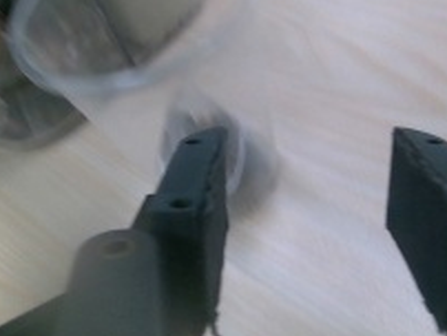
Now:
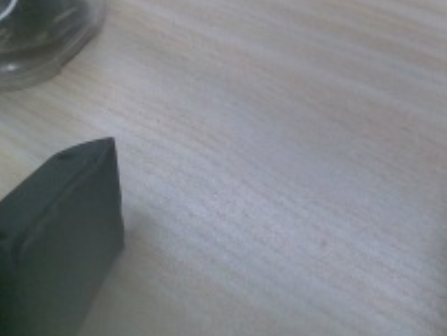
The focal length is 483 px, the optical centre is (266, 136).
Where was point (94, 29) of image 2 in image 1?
[273, 180]
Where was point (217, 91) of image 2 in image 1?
[358, 228]
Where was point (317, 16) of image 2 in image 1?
hidden
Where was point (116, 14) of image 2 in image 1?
[285, 168]
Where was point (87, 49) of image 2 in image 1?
[269, 194]
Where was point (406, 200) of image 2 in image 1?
out of view
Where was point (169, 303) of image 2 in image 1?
out of view
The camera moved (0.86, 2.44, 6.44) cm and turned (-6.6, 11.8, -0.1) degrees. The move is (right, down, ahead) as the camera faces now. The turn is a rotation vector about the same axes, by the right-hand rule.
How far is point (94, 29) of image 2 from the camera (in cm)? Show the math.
Same point in image 1: (273, 180)
Lens distortion: small
With the camera's turn undone = (273, 180) rotated by (6.6, -11.8, 0.1) degrees = (172, 124)
Shift in y = 124 - 29 = 95 px
Pixels from centre = 124 - 136 = -12 px
Depth = (focal length · move down - pixels from centre · move ahead) / shift = (483 · 2.44 - (-12) · 6.44) / 95 = (1178.52 - (-77.28)) / 95 = 1255.8 / 95 = 13.2 cm
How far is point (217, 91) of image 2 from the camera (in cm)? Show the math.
Same point in image 1: (358, 228)
Lens distortion: small
With the camera's turn undone = (358, 228) rotated by (6.6, -11.8, 0.1) degrees = (257, 170)
Shift in y = 170 - 91 = 79 px
Pixels from centre = 170 - 136 = 34 px
Depth = (focal length · move down - pixels from centre · move ahead) / shift = (483 · 2.44 - 34 · 6.44) / 79 = (1178.52 - 218.96) / 79 = 959.56 / 79 = 12.1 cm
